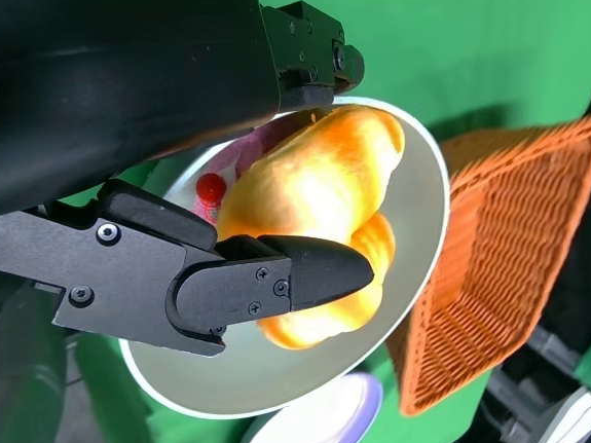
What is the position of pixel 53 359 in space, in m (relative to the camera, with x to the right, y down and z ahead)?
(-0.307, 0.175, 0.502)

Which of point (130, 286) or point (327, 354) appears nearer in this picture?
point (130, 286)

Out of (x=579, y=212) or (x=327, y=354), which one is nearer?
(x=327, y=354)

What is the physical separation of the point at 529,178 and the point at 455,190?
0.572ft

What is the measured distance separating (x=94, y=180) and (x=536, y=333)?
3.925 ft

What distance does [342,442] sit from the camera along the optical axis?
1.756ft

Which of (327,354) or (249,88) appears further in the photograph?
(327,354)

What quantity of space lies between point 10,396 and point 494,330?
1.811 feet

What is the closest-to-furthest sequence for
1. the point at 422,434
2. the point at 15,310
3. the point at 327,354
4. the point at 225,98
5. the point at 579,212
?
the point at 225,98, the point at 327,354, the point at 579,212, the point at 15,310, the point at 422,434

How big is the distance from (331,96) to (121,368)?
0.280m

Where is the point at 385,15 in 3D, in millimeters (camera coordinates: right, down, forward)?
(61, -138, 271)

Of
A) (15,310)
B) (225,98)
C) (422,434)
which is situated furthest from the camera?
(422,434)

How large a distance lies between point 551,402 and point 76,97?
1.696m

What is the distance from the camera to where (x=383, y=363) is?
507 mm

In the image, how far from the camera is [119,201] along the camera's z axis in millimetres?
98

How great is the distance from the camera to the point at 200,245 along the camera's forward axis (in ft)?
0.372

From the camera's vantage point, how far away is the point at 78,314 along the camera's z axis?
0.307ft

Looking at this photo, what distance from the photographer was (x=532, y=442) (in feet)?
3.868

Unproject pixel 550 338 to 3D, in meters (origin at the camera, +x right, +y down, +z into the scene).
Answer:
(0.636, 0.293, 1.001)

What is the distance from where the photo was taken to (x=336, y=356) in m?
0.283

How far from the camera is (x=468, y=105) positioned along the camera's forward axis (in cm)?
35.2

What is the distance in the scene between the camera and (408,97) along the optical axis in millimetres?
315

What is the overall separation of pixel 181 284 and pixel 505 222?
40.7 cm
